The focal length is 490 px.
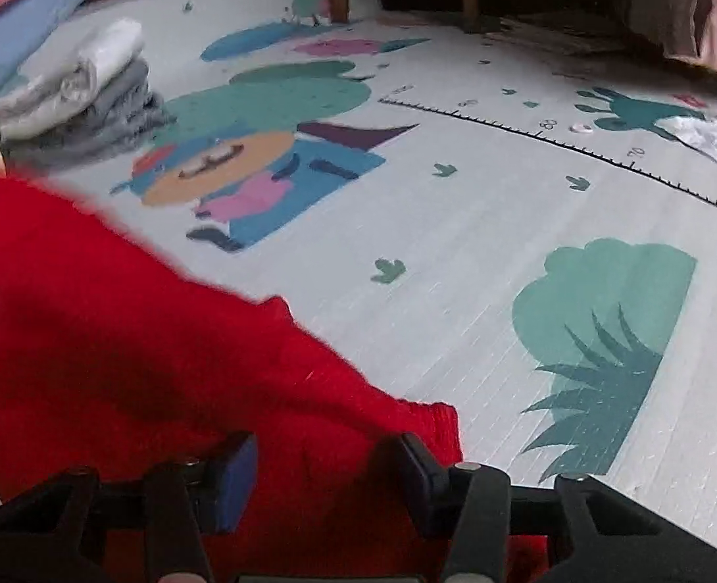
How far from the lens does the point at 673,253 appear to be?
0.965 ft

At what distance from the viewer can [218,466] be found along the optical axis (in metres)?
0.099

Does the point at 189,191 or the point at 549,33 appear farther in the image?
the point at 549,33

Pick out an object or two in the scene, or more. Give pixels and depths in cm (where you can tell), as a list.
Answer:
- printed foam floor mat [563, 226]: 32.4 cm
- red knitted sweater [122, 345]

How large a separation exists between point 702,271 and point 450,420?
0.233 m

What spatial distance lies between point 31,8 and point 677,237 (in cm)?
94.5

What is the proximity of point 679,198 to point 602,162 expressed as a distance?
8.0 cm

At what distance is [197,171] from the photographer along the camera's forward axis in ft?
1.483

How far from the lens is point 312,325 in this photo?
269 mm

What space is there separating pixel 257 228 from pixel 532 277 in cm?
19.6

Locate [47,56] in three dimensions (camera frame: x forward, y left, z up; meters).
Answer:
(0.662, 0.535, 0.428)

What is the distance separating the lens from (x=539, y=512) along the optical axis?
8.2 centimetres

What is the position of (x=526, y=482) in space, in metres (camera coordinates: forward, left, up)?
(0.185, -0.071, -0.078)

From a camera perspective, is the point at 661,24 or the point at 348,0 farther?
the point at 348,0

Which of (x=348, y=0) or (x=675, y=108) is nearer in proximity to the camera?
(x=675, y=108)

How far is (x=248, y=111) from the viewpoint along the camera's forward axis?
22.86 inches

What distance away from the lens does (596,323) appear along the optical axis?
251mm

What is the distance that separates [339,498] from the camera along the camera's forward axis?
12.5 centimetres
